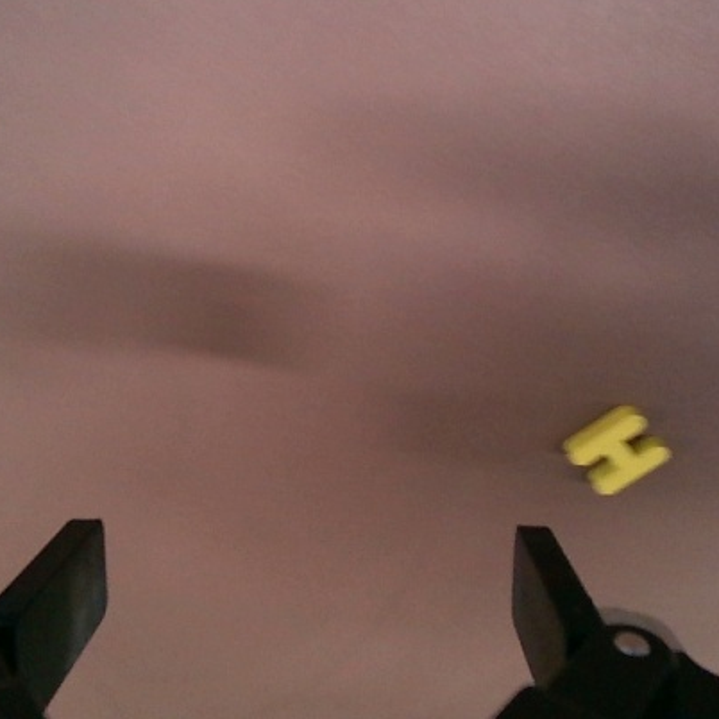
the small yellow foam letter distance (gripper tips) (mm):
157
